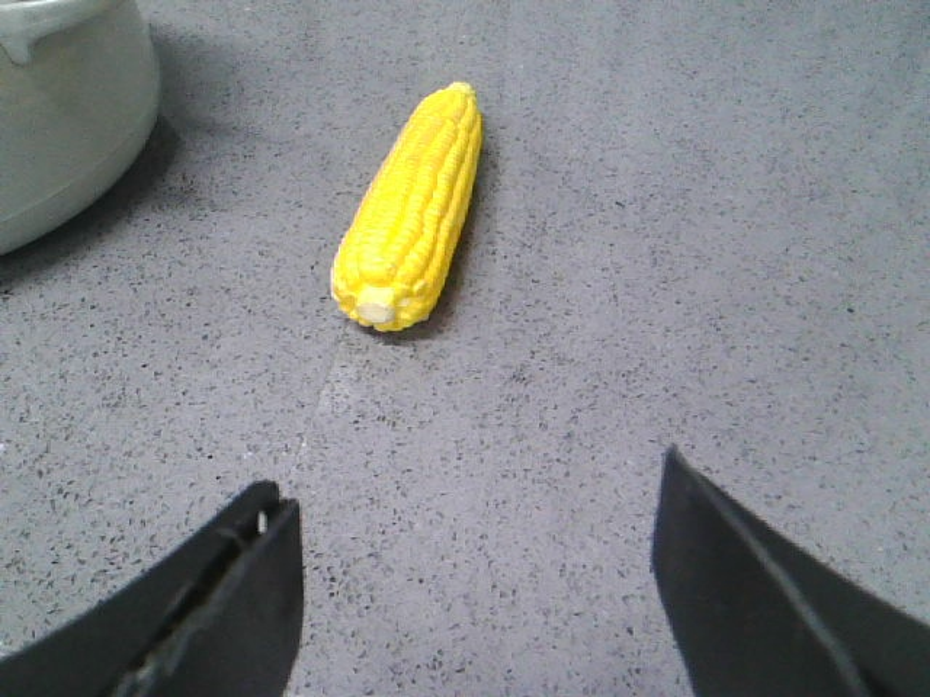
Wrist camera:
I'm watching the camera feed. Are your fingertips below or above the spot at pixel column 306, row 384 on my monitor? Below.
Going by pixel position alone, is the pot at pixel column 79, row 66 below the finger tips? No.
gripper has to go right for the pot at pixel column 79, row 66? No.
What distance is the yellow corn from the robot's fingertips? 7.9in.
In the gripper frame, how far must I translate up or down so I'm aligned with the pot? Up by 2.7in.
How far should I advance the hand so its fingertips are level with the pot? 9.7in.
